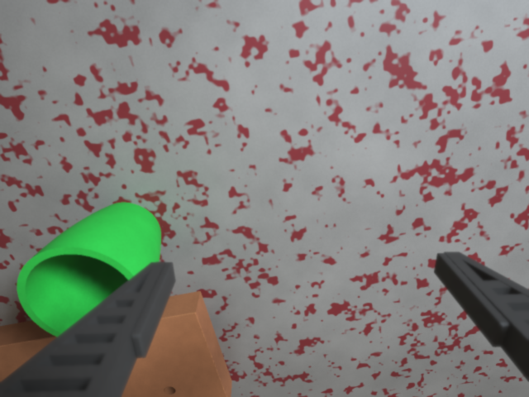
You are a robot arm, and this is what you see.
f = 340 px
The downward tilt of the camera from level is 65 deg.
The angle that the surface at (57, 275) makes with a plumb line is 6 deg.
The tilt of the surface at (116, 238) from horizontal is 86 deg.
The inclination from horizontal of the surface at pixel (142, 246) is 84 deg.
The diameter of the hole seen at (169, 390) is 0.9 centimetres.
